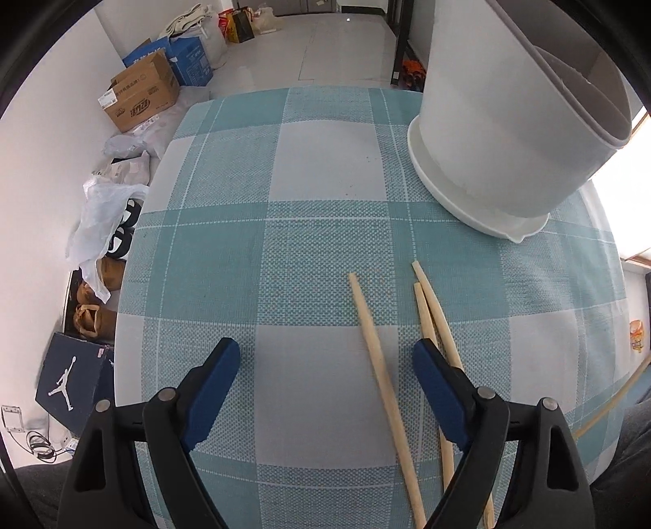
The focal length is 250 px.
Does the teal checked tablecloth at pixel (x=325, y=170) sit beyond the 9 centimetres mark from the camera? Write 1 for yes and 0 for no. 1
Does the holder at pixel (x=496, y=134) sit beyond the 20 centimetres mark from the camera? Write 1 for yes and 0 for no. 0
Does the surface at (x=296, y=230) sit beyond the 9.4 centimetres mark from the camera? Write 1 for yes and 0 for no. 1
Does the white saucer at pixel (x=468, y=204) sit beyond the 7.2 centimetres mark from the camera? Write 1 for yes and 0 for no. 1
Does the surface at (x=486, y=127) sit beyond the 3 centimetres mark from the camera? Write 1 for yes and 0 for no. 1
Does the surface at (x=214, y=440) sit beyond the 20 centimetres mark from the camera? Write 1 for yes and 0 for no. 0
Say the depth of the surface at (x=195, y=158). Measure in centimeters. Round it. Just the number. 15
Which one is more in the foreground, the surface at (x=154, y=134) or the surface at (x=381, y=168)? surface at (x=381, y=168)
